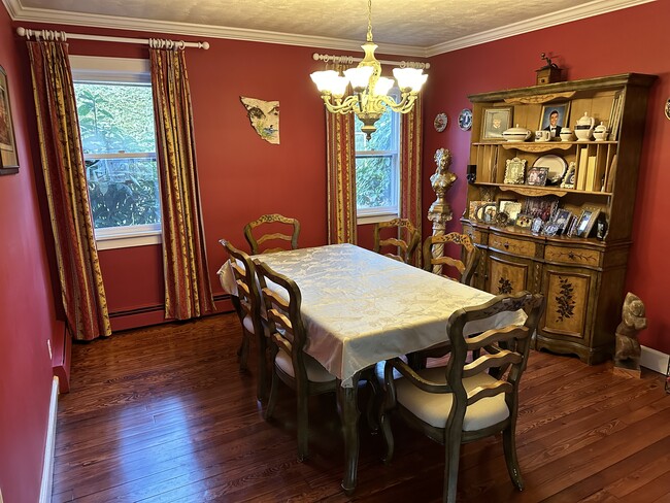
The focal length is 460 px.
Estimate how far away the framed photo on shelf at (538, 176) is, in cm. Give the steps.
Endpoints: (526, 176), (548, 176)
Real span ~ 17.0 cm
Span in the image = 548 - 526 = 22 px
Distance = focal length * real span / span in the image = 460 * 17.0 / 22 = 355.5 cm
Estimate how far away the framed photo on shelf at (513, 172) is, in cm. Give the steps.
Endpoints: (515, 157), (515, 184)
Real span ~ 23.0 cm
Span in the image = 184 - 157 = 27 px
Distance = focal length * real span / span in the image = 460 * 23.0 / 27 = 391.9 cm
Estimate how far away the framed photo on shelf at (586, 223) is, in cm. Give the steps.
Endpoints: (593, 208), (582, 237)
Real span ~ 22.6 cm
Span in the image = sqrt((593 - 582)**2 + (237 - 208)**2) = 31 px
Distance = focal length * real span / span in the image = 460 * 22.6 / 31 = 335.4 cm
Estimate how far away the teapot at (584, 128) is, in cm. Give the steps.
Endpoints: (587, 112), (579, 141)
Real span ~ 21.3 cm
Span in the image = sqrt((587 - 579)**2 + (141 - 112)**2) = 30 px
Distance = focal length * real span / span in the image = 460 * 21.3 / 30 = 326.6 cm
